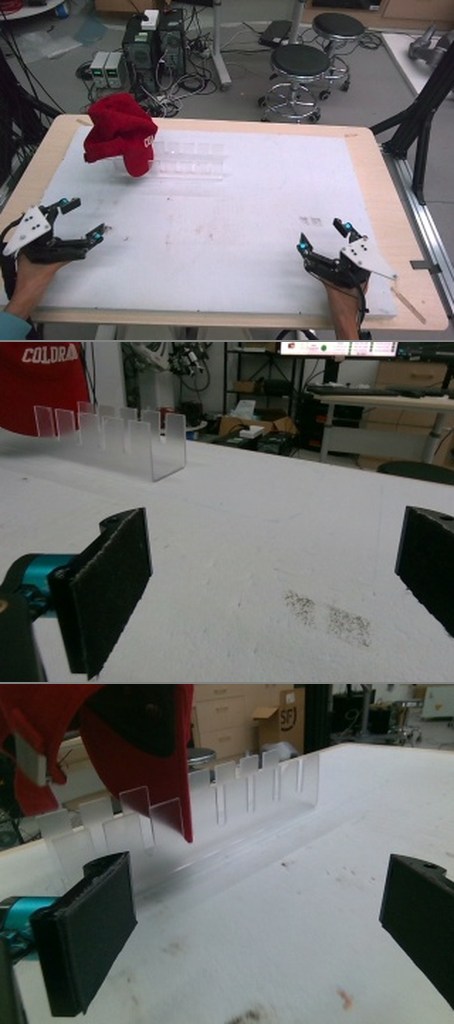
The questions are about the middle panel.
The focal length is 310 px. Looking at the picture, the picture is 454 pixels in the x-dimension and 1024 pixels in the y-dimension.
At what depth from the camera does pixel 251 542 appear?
0.25 m

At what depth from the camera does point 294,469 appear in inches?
16.16

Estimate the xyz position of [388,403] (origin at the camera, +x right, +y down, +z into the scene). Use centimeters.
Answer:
(70.0, -47.1, 130.0)

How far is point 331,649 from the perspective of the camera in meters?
0.15

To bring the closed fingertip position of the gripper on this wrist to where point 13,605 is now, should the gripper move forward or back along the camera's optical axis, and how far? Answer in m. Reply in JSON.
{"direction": "back", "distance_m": 0.054}

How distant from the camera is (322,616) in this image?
176mm

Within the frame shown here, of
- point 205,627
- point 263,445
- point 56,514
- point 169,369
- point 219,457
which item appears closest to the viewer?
point 205,627

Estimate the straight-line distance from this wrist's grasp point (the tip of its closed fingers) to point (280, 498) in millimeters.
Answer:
220

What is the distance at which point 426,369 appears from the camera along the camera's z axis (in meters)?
2.03

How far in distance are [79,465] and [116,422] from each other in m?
0.09

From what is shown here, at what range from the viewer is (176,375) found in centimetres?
336.0

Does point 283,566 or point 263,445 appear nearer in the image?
point 283,566

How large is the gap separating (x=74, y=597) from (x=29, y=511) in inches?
10.36

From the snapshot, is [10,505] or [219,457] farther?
[219,457]

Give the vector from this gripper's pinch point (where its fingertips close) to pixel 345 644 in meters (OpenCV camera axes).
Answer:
(0.048, 0.063, 0.045)

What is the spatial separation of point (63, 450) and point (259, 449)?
5.101 ft

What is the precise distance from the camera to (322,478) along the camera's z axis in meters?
0.38

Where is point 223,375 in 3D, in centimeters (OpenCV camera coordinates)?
(-3.4, -148.8, 334.6)

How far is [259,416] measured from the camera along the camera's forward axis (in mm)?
2840

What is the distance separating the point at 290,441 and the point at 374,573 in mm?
1849

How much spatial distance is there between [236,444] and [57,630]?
1.61 m

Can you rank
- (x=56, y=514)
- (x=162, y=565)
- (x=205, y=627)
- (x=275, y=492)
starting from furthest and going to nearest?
(x=275, y=492)
(x=56, y=514)
(x=162, y=565)
(x=205, y=627)

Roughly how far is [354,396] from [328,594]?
1424 mm

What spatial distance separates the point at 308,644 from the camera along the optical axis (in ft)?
0.52

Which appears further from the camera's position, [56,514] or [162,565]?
[56,514]

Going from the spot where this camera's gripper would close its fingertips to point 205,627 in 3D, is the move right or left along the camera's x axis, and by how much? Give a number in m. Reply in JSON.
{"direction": "left", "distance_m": 0.026}

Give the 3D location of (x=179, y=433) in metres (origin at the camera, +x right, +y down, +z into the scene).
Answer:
(-0.059, -0.099, 0.389)
